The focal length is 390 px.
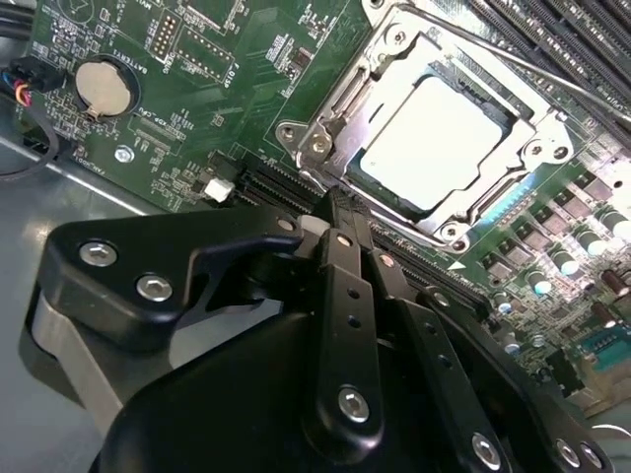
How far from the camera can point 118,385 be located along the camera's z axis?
6.2cm

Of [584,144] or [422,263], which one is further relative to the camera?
[422,263]

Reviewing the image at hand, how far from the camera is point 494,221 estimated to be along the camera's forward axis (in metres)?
0.173

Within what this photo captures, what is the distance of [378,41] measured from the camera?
13.1 centimetres

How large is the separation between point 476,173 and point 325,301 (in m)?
0.101

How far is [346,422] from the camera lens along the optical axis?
0.193ft

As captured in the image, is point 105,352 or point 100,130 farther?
point 100,130

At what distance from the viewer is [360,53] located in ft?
0.442

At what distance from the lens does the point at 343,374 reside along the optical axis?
0.067 m

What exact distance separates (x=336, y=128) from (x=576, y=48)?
8.6 cm

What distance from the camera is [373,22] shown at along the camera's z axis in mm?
131

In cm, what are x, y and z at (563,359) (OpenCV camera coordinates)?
(13.8, 6.9, 21.4)

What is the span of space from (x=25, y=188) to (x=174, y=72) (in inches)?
2.81

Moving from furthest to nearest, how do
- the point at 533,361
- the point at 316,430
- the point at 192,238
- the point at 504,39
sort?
the point at 533,361
the point at 504,39
the point at 192,238
the point at 316,430

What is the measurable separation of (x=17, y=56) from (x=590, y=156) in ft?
0.771

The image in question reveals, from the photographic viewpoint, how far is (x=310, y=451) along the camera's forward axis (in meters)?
0.059

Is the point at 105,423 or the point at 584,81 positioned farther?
the point at 584,81

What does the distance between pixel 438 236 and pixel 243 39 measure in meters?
0.112

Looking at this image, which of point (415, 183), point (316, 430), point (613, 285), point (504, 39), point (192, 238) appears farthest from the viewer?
point (613, 285)

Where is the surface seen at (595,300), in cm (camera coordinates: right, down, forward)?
(14.3, 3.3, 19.7)

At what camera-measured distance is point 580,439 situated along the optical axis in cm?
8.3

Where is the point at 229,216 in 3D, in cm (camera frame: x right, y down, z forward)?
(-2.2, -0.5, 10.2)

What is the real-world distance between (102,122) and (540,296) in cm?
21.6
